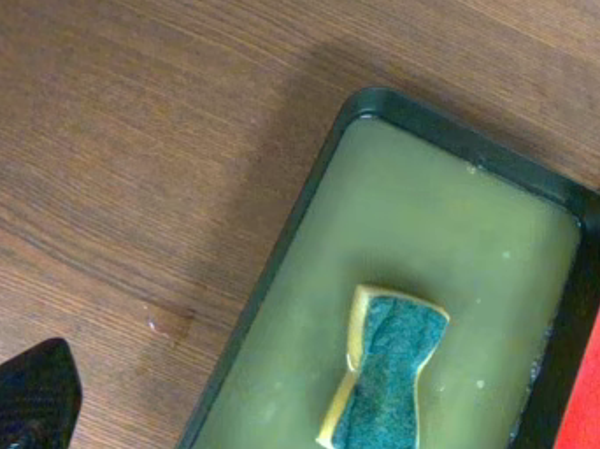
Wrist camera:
How far must the fingertips go to be at the green-topped sponge?
A: 40 cm B: 24 cm

B

